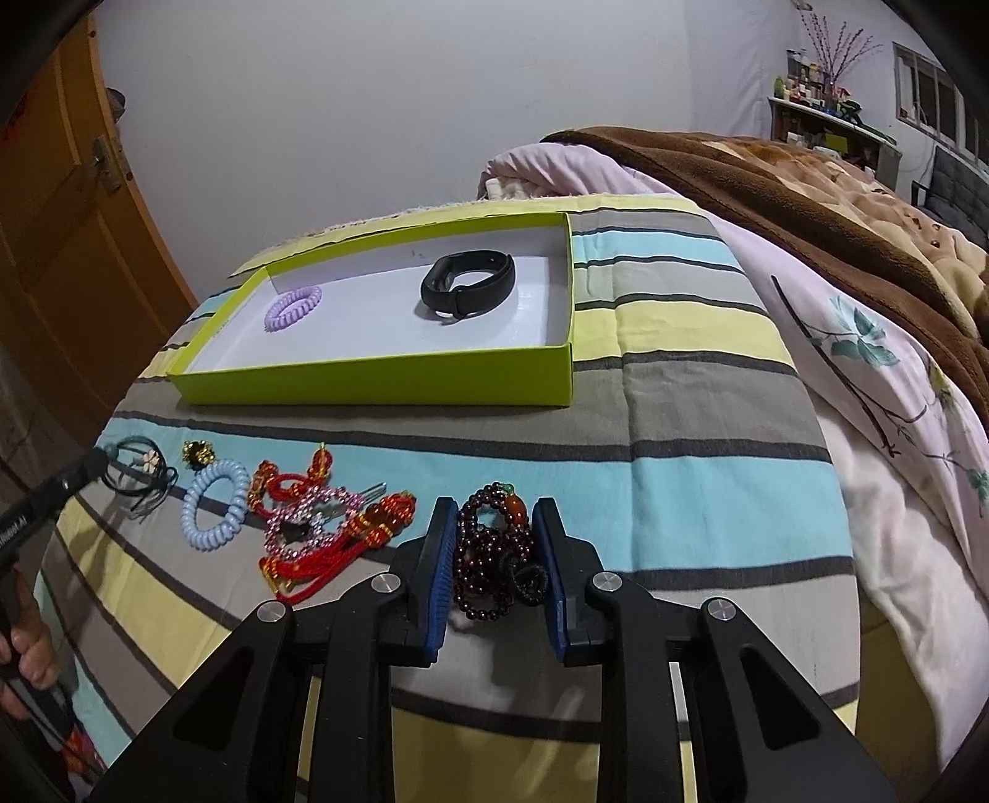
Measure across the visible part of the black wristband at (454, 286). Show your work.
Real size: about 5.7 cm
Edges: (421, 294), (514, 274)
Size in pixels = sqrt((514 - 421)^2 + (294 - 274)^2) = 95 px
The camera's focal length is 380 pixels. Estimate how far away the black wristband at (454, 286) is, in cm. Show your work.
Depth = focal length * real size / size in pixels = 380 * 5.7 / 95 = 22.8 cm
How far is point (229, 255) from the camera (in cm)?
102.4
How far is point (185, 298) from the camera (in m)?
0.761
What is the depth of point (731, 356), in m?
0.161
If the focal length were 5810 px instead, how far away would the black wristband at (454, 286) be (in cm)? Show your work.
Depth = focal length * real size / size in pixels = 5810 * 5.7 / 95 = 348.6 cm
